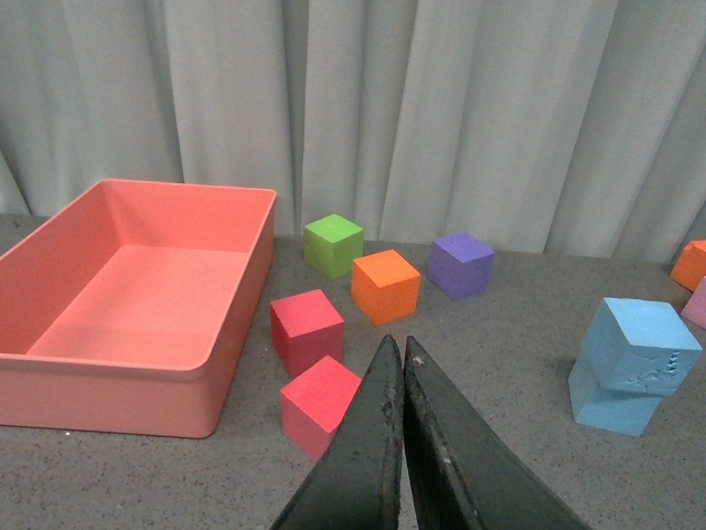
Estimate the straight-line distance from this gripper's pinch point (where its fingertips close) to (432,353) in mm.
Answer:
415

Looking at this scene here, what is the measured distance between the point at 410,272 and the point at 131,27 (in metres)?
0.477

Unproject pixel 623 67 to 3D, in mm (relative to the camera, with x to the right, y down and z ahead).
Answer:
(353, -264, 566)

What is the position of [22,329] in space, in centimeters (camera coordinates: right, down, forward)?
(-34.6, 6.1, 45.8)

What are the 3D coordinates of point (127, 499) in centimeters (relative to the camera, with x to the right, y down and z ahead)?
(-17.8, 18.0, 34.4)

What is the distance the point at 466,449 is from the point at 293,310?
0.399 metres

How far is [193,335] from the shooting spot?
505mm

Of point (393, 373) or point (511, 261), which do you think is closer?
point (393, 373)

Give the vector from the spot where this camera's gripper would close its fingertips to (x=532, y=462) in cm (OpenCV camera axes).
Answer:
(15.2, 15.3, 29.2)

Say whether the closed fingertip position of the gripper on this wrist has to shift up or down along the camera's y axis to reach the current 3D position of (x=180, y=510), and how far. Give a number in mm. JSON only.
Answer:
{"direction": "down", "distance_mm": 167}

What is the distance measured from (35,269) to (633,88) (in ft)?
2.488

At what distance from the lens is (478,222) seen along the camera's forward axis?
0.685 m

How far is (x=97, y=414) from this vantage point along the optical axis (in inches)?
14.63

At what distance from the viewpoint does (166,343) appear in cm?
49.1

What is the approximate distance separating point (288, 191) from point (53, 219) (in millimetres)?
308

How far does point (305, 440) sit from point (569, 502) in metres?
0.227

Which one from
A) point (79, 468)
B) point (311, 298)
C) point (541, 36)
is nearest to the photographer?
point (79, 468)

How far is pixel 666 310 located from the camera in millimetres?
388

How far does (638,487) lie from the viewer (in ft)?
1.240

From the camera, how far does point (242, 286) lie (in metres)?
0.438

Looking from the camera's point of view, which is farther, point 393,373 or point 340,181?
point 340,181

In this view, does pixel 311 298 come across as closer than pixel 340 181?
Yes

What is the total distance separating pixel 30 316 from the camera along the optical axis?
0.468 m

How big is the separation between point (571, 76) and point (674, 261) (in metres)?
0.372

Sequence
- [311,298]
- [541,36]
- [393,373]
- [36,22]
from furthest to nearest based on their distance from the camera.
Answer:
[36,22], [541,36], [311,298], [393,373]

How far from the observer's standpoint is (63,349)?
475 millimetres

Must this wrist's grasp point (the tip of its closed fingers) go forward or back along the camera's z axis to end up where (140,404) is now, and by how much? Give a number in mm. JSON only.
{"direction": "forward", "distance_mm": 257}
